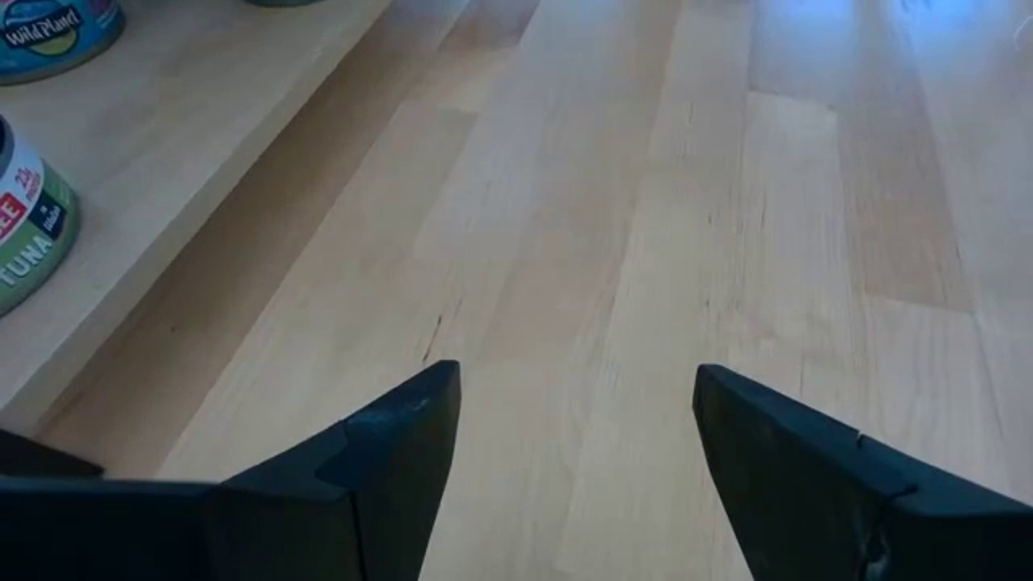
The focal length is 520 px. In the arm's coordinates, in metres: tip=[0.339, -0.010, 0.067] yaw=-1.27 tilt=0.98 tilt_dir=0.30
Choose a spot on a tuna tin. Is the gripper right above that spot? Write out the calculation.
Tuna tin: pixel (55, 31)
Going straight down, the gripper lands at: (554, 489)
Error right in the image ≈ -0.214 m
Error up in the image ≈ 0.180 m
Image right, in the arm's axes = (cos(yaw), sin(yaw)) = (cos(-1.27), sin(-1.27)) = (0.296, -0.955)
Image up, in the arm's axes = (-sin(yaw), cos(yaw)) = (0.955, 0.296)
Move = error right × image right + error up × image up = -0.214 × (0.296, -0.955) + 0.180 × (0.955, 0.296) = (0.109, 0.258) m
New position = tip + move = (0.339, -0.010) + (0.109, 0.258) = (0.448, 0.248) m
Distance to move = √(0.109² + 0.258²) = 0.280 m
Lined up (within 0.02 m)? 0.280 ≥ 0.02, so no
